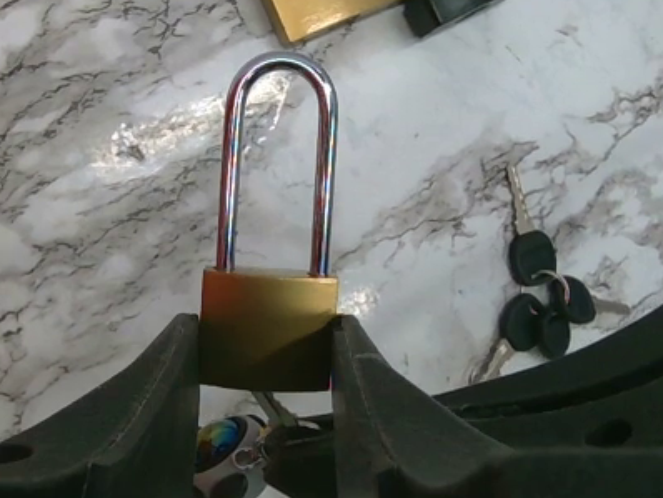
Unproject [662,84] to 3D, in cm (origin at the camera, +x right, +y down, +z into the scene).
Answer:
(19.4, -9.7, 39.2)

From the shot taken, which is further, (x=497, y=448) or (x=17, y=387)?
(x=17, y=387)

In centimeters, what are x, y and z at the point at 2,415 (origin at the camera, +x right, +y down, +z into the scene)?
(-12.4, 6.3, 23.7)

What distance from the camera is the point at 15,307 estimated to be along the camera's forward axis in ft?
0.786

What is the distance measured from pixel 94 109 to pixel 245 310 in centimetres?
15.2

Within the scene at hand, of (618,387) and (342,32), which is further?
(342,32)

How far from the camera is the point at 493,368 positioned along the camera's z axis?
13.10 inches

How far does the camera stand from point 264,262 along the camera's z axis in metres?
0.283

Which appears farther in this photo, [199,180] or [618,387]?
[199,180]

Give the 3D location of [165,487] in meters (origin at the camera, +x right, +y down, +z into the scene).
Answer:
(-0.027, 0.038, 0.103)

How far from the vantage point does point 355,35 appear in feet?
0.996

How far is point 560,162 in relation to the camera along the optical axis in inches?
14.07

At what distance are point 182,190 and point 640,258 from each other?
267 mm

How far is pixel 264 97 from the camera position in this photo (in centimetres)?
28.4

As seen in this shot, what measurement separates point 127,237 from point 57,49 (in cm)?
7.8

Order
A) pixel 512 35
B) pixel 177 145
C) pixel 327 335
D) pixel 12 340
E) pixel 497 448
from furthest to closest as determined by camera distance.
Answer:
pixel 512 35, pixel 177 145, pixel 12 340, pixel 327 335, pixel 497 448

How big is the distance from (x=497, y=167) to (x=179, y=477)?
0.865ft

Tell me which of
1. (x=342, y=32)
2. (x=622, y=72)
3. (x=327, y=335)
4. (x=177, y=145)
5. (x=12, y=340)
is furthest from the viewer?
(x=622, y=72)

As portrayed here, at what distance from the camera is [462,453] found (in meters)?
0.074

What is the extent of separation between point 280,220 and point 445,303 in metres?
0.096

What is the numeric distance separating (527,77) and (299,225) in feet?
0.501

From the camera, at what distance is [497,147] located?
339 mm

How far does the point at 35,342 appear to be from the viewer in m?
0.243
